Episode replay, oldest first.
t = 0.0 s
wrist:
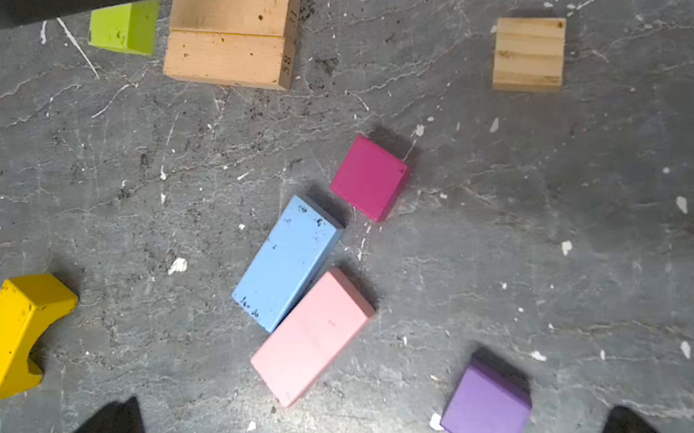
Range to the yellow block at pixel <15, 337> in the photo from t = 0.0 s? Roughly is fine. About 28cm
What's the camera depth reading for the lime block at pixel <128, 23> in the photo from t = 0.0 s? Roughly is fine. About 21cm
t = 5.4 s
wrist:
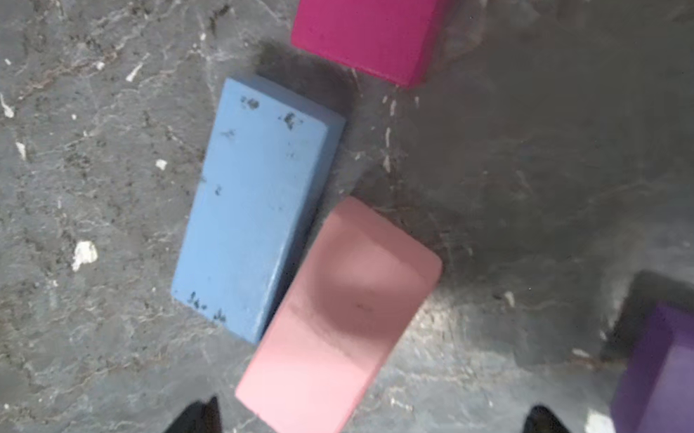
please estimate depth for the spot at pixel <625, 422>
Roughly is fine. About 11cm
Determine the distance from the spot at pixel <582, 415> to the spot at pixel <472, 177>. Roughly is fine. About 6cm
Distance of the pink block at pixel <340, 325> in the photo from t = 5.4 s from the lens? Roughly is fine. About 12cm
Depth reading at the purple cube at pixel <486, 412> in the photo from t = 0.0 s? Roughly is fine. About 21cm
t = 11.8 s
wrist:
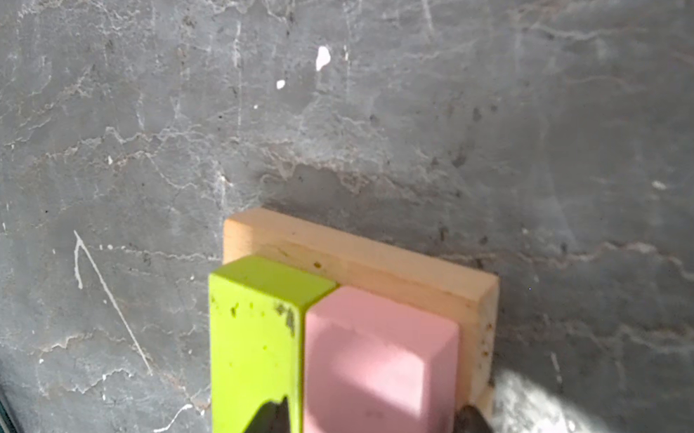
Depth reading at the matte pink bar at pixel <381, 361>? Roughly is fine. About 9cm
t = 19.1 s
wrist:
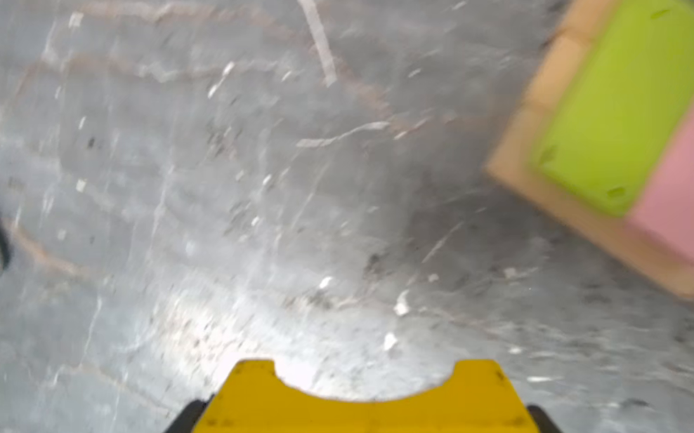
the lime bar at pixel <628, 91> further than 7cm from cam Yes
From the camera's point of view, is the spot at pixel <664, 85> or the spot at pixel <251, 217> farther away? The spot at pixel <251, 217>
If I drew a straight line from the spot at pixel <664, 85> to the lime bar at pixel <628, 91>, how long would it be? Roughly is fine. About 1cm
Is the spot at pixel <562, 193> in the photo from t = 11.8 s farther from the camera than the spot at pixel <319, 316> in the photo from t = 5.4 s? No
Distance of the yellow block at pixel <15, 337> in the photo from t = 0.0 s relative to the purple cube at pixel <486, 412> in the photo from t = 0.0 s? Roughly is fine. About 25cm
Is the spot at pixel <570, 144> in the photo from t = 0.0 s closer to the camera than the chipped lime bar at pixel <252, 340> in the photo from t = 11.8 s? No
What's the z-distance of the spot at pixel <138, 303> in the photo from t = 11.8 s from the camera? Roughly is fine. About 20cm
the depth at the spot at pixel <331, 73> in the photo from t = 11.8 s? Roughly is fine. About 12cm
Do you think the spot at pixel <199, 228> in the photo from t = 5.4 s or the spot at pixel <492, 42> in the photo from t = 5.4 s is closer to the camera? The spot at pixel <492, 42> in the photo from t = 5.4 s
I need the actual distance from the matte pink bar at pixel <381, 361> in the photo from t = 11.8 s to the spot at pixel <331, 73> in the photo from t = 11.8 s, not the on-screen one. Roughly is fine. About 7cm
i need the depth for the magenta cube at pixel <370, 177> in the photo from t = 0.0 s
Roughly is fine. About 23cm
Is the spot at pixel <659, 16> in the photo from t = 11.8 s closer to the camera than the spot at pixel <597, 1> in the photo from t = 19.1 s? Yes
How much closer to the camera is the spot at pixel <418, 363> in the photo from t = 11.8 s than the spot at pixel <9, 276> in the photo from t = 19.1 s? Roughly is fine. 10cm
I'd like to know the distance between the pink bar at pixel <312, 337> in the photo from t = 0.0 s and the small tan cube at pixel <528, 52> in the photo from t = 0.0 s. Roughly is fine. About 16cm
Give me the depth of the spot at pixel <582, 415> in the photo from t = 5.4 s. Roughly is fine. About 12cm
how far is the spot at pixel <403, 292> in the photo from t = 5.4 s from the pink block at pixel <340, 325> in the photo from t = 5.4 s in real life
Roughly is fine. About 2cm
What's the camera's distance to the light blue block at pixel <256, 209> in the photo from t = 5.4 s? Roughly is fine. About 12cm
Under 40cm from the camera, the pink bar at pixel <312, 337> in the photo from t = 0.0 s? Yes
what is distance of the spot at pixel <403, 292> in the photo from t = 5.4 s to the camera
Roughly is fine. About 11cm
